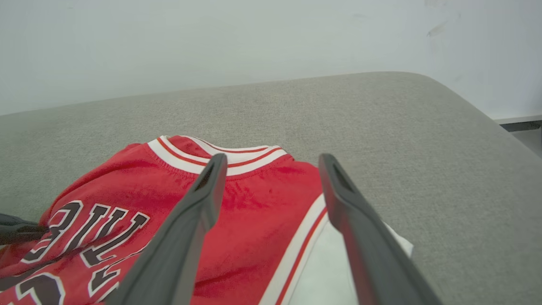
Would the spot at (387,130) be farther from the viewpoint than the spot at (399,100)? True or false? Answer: false
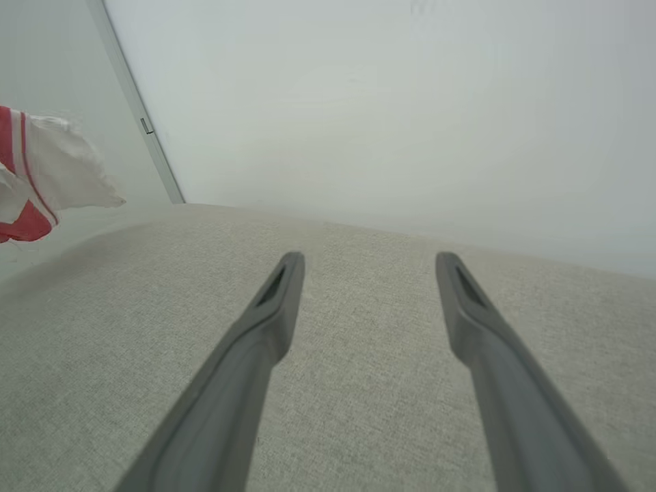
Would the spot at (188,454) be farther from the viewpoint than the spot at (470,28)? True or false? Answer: false
